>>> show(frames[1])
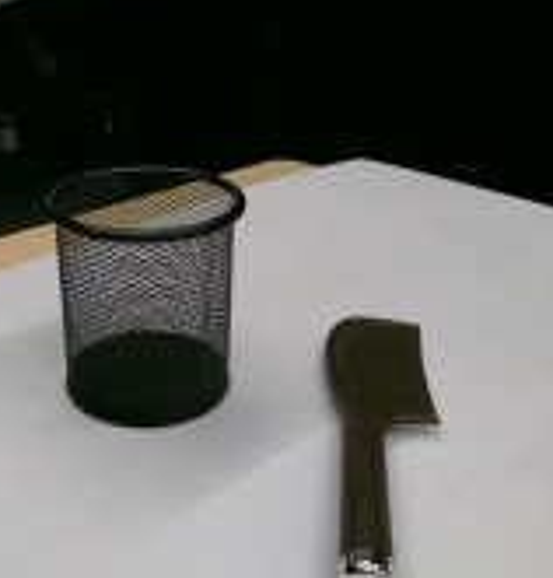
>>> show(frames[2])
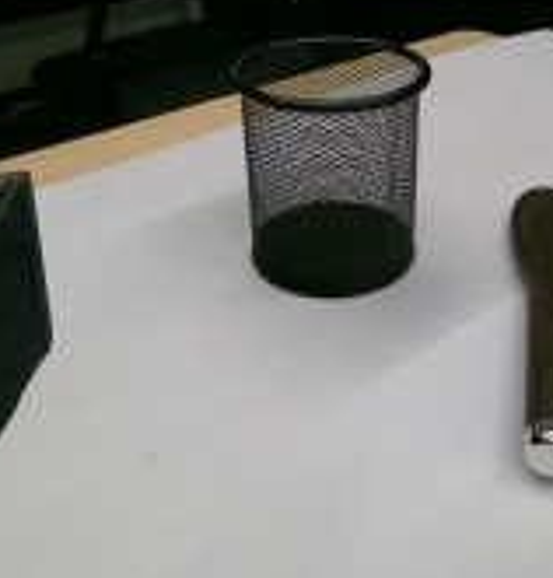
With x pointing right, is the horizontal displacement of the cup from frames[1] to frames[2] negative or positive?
positive
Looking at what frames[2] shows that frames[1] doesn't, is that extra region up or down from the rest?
down
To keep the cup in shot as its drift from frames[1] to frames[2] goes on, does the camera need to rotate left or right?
right
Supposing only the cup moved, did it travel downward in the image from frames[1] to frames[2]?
no
